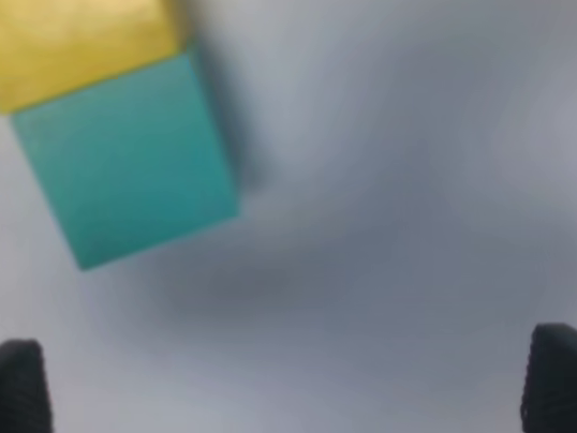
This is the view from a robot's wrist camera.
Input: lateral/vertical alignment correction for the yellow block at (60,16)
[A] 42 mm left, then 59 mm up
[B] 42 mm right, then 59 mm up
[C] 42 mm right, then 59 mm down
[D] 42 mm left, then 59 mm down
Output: A
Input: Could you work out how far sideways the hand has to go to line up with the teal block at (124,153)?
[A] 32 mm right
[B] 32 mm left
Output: B
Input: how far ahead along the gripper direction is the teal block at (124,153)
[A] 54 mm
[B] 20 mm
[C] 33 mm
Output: C
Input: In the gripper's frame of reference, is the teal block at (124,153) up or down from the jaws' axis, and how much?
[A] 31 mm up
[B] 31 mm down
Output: A
